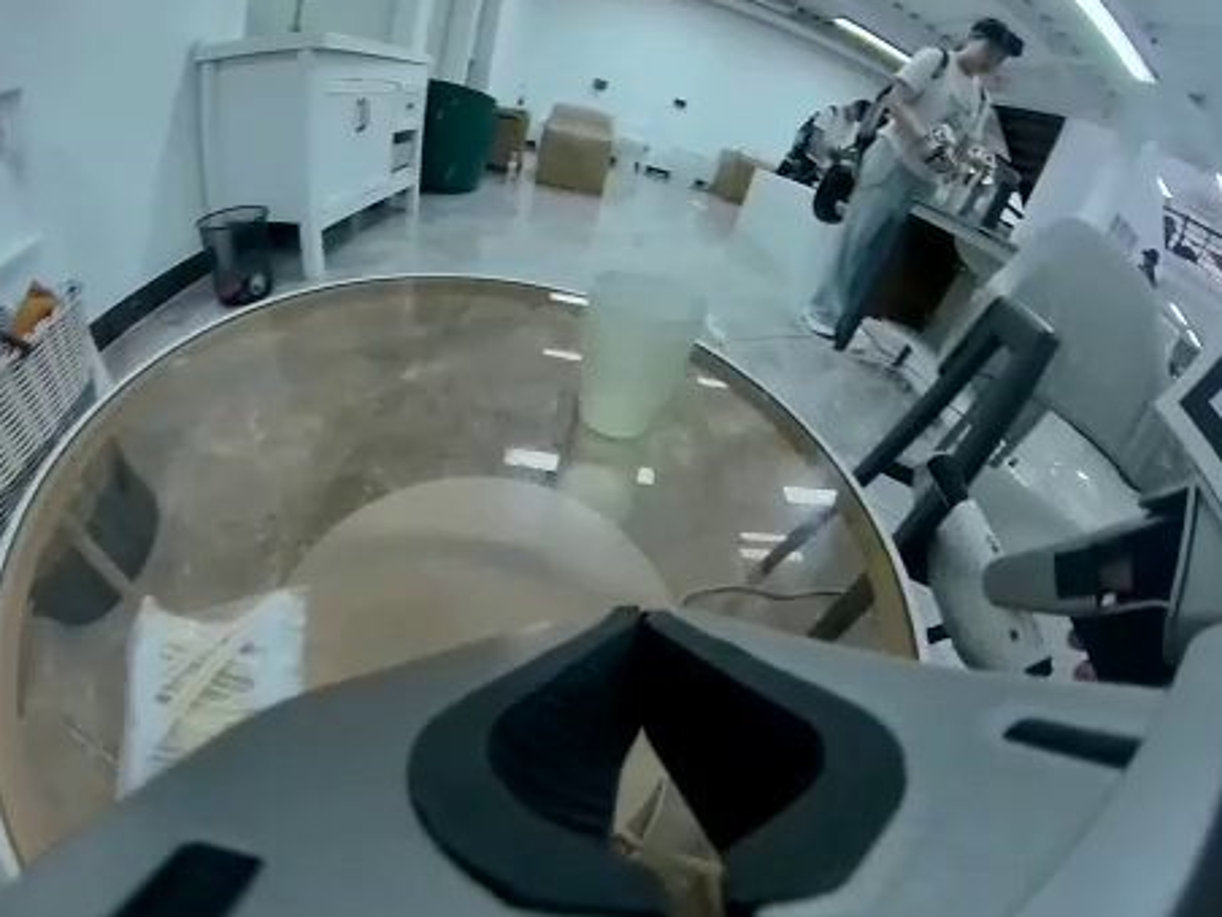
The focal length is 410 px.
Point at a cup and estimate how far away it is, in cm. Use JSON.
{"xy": [639, 350], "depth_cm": 24.0}
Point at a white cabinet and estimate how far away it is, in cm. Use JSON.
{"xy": [306, 136], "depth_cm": 88.5}
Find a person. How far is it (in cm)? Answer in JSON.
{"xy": [917, 177], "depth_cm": 136.1}
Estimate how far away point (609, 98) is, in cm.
462.1
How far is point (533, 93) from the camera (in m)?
4.425
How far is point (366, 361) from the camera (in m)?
0.379
